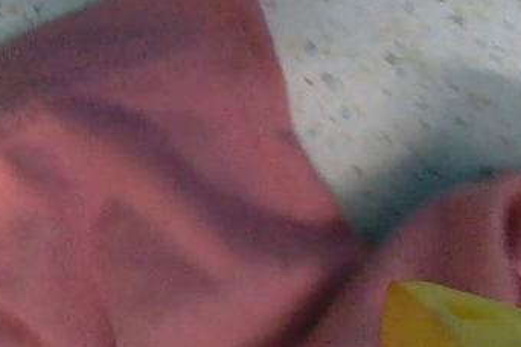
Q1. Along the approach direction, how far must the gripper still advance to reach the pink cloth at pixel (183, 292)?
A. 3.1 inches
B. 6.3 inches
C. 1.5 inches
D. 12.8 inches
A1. C.

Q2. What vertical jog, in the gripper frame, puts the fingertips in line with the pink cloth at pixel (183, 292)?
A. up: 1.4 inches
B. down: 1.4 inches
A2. B.

